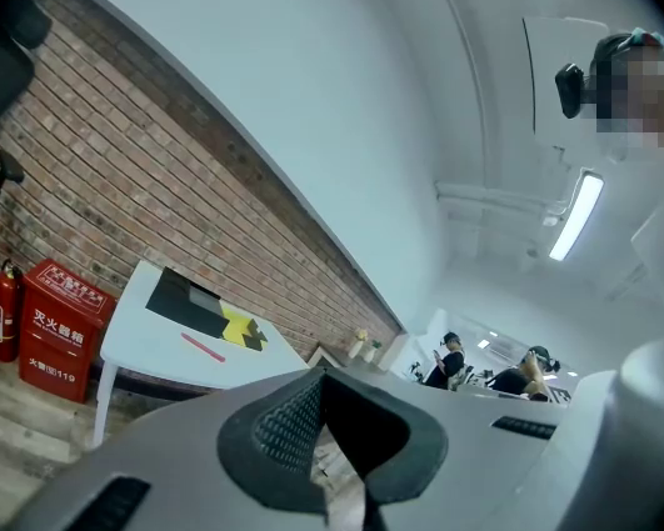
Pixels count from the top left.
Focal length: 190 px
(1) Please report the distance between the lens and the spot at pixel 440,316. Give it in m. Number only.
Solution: 3.409
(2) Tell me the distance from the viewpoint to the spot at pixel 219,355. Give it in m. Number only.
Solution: 0.452
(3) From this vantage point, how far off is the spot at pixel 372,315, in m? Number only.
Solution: 2.064
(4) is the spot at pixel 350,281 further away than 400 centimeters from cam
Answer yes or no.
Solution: No
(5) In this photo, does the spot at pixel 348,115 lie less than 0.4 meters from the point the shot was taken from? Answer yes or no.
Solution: No
